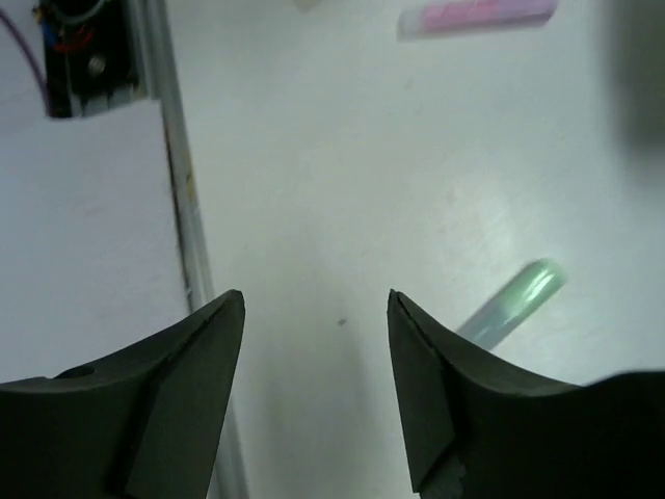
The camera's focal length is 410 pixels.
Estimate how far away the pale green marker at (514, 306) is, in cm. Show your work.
Actual size ≈ 2.5 cm
Endpoints: (500, 291), (526, 318)
Size in pixels = sqrt((526 - 500)^2 + (318 - 291)^2) = 37 px
Depth = focal length * actual size / size in pixels = 410 * 2.5 / 37 = 27.7 cm
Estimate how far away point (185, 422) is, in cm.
9.3
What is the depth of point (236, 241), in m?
0.351
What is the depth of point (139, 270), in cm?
36.2
